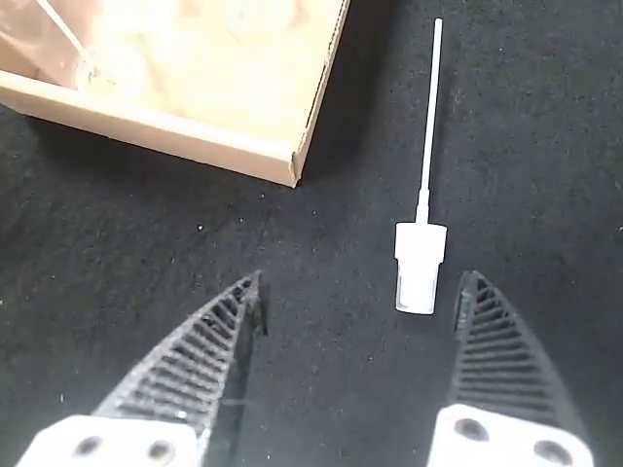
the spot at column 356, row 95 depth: 0.227 m.
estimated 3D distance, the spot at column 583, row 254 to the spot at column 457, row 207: 0.062 m.
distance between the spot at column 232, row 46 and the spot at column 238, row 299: 0.166 m.
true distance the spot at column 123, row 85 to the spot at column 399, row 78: 0.144 m.
